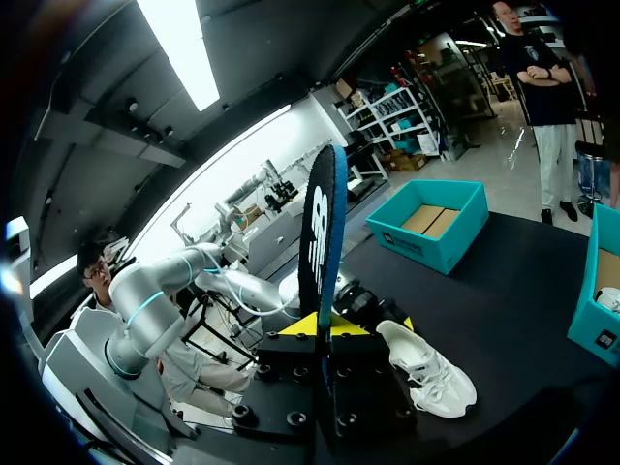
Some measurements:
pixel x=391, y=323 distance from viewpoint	1.3 feet
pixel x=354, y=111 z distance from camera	13.3 feet
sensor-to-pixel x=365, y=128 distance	14.6 feet
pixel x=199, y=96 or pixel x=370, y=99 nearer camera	pixel x=199, y=96
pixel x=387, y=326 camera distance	1.3 feet
